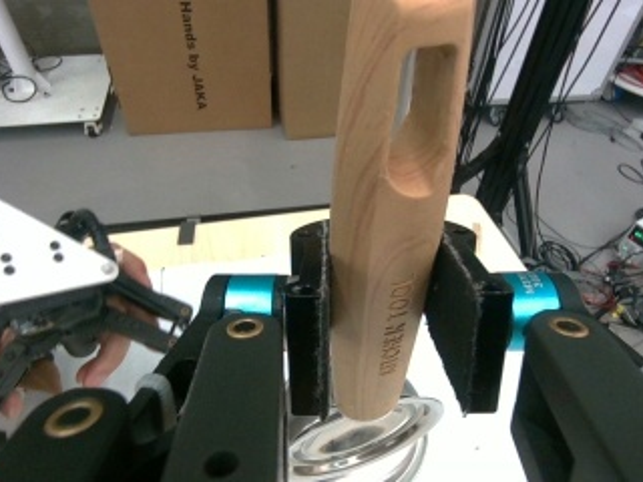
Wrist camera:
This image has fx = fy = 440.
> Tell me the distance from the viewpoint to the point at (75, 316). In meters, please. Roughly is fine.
0.26 meters from the camera.
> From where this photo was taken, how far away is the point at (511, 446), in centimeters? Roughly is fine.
Close to 40 centimeters.
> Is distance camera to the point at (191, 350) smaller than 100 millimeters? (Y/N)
Y
